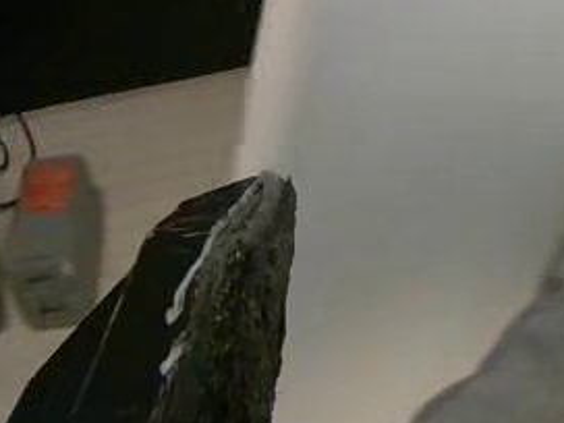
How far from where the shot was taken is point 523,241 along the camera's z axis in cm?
37.6

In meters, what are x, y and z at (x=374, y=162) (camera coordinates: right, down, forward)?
(0.038, -0.020, 0.341)

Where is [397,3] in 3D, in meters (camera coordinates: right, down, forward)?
(0.043, -0.078, 0.307)

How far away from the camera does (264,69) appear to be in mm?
300

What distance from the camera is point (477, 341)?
35.9 centimetres

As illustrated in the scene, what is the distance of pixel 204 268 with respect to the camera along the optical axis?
3.09 inches

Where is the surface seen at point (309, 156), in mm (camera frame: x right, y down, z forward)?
(11, -21, 327)

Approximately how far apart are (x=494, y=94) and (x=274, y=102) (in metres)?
0.098

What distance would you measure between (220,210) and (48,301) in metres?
0.865

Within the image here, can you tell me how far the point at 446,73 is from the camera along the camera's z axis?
0.330 metres

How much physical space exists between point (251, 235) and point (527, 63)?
0.922ft

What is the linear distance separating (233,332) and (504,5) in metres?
0.276

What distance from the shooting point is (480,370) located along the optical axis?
327 mm

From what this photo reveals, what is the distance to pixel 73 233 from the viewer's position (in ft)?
2.981

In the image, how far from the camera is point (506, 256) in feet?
1.238

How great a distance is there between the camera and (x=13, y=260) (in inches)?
34.96

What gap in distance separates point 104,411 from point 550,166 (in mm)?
330
